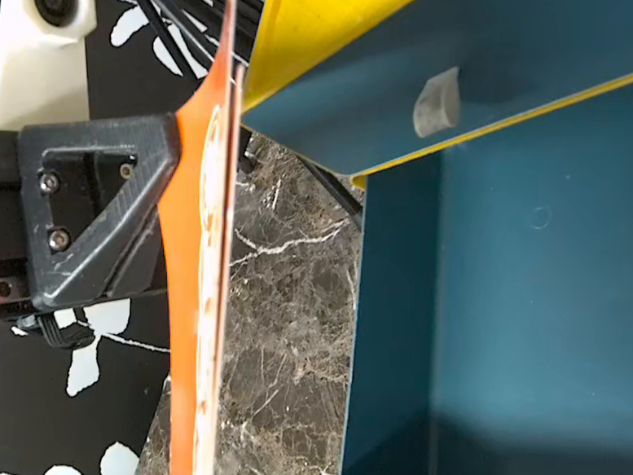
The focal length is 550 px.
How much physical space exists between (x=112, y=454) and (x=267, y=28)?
2.248 ft

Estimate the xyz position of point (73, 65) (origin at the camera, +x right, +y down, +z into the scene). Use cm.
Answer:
(-10.1, -6.7, 21.2)

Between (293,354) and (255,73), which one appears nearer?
(255,73)

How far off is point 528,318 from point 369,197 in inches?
3.63

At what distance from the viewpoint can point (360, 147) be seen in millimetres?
271

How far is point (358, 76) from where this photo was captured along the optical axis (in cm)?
22.2

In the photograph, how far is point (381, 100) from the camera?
9.22 inches

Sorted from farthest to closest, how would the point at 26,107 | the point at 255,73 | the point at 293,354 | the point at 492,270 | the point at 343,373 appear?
the point at 293,354 > the point at 343,373 > the point at 492,270 > the point at 255,73 > the point at 26,107

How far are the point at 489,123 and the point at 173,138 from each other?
5.42 inches

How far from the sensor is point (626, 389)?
252 millimetres

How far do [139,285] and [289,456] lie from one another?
358 mm

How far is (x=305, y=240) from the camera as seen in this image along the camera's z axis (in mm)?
599

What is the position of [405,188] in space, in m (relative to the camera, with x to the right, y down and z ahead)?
(0.046, -0.026, 0.328)

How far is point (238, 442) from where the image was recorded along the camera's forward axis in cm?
56.4

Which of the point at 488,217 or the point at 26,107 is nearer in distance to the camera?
the point at 26,107

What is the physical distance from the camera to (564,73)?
20.6 cm

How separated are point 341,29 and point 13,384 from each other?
2.214ft

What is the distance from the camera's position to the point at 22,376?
0.680 metres

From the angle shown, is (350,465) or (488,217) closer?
(350,465)

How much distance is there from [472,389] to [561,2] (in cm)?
18.2

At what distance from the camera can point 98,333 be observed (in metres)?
0.737

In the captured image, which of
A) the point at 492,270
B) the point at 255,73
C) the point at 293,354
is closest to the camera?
the point at 255,73

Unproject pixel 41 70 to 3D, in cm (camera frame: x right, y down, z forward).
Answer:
(-11.1, -6.3, 20.3)
